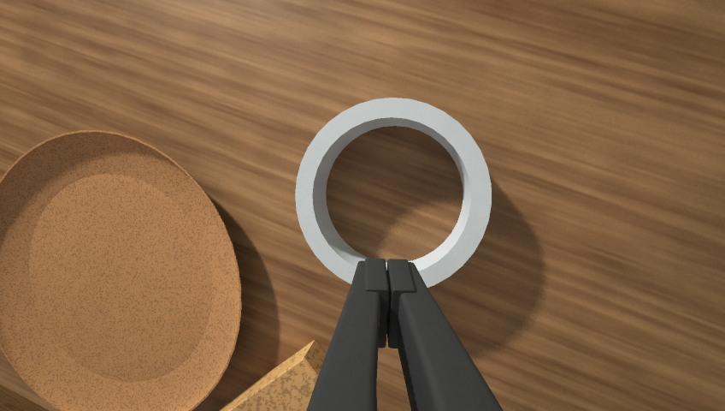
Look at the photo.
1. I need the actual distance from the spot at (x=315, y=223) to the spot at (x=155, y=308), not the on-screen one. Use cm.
13.1 cm
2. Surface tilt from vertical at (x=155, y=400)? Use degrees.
72 deg
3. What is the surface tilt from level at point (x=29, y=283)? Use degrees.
8 deg
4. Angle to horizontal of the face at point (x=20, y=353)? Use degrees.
30 deg
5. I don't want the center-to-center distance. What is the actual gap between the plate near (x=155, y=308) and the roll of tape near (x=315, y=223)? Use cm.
4.6 cm
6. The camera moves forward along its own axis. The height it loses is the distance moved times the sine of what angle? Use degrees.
79 deg
